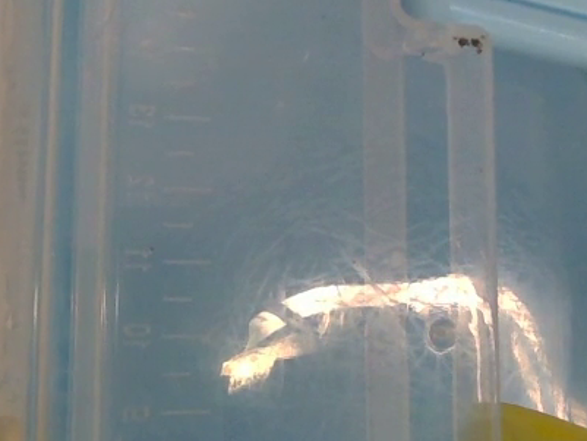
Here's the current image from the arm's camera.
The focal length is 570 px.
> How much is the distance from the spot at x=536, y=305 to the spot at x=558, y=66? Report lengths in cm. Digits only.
10.3
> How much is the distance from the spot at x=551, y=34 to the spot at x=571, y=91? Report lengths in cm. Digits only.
2.7
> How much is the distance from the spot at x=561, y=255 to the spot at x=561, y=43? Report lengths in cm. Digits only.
8.9
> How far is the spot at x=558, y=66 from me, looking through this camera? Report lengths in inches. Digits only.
10.2
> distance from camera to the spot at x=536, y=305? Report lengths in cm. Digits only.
24.2
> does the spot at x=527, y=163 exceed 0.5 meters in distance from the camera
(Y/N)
N
